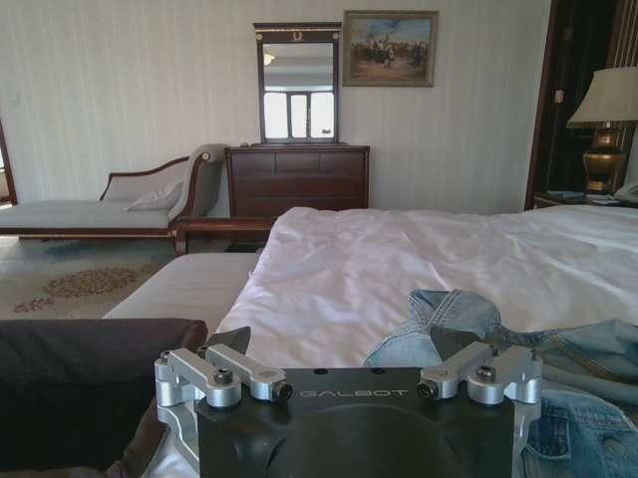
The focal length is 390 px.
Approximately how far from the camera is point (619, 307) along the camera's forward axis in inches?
30.65

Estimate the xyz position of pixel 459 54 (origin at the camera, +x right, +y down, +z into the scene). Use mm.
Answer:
(1221, -1671, 3425)

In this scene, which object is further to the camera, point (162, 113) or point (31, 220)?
point (162, 113)

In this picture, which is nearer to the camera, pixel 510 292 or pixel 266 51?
pixel 510 292

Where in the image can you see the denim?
(498, 339)

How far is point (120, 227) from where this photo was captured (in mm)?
3006

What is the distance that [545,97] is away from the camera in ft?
11.166

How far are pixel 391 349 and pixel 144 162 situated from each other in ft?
12.072

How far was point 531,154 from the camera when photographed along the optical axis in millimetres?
3616

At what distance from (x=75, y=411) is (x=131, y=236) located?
267.0 centimetres

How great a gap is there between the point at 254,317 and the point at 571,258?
0.903m

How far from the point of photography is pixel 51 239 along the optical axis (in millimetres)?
3562

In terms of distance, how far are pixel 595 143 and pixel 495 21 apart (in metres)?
1.574

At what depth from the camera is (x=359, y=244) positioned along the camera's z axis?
47.73 inches

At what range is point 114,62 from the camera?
3.390 metres

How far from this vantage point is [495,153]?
3.650 meters

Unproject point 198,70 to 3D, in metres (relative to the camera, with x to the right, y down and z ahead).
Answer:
(-1.060, -1.526, 3.420)

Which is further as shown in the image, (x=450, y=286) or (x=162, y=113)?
(x=162, y=113)
